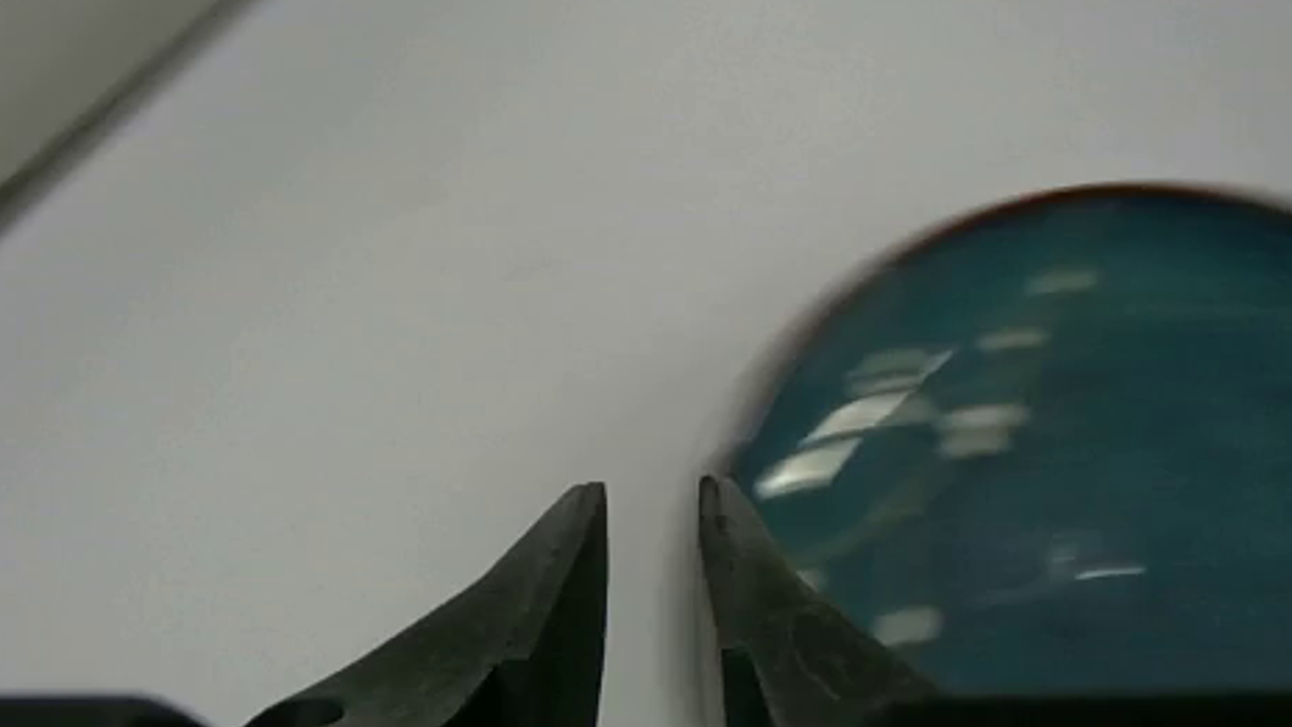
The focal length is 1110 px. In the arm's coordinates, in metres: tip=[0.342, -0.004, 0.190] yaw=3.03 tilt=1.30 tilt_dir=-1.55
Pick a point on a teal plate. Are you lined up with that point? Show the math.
Teal plate: at (1120, 441)
Where the gripper would land if lowered straight down: (947, 657)
Error right in the picture ≈ 0.049 m
Error up in the picture ≈ 0.049 m
Picture right, in the arm's axes = (cos(yaw), sin(yaw)) = (cos(3.03), sin(3.03)) = (-0.994, 0.111)
Picture up, in the arm's axes = (-sin(yaw), cos(yaw)) = (-0.111, -0.994)
Move = error right * picture right + error up * picture up = 0.049 * (-0.994, 0.111) + 0.049 * (-0.111, -0.994) = (-0.054, -0.043) m
Goal = tip + move = (0.342, -0.004) + (-0.054, -0.043) = (0.288, -0.047) m
Distance to move = sqrt((-0.054)^2 + (-0.043)^2) = 0.069 m
Lined up (within 0.02 m)? 0.069 >= 0.02, so no
